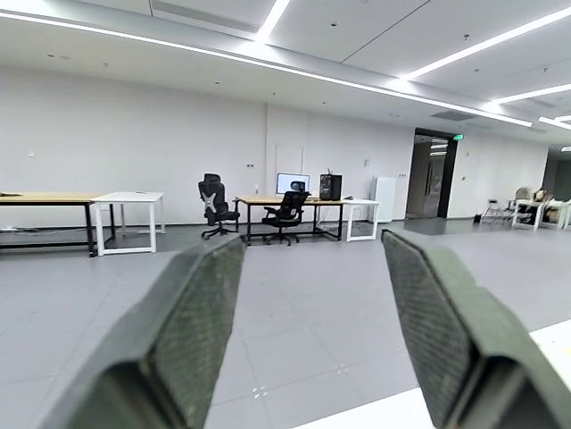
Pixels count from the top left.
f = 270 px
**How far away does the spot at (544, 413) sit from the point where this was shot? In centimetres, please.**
4.1 centimetres

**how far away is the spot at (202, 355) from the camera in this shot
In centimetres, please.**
6.8 centimetres

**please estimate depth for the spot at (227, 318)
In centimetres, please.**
8.2 centimetres

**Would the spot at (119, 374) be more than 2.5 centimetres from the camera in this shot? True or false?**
true

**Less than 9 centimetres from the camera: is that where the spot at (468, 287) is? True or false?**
true

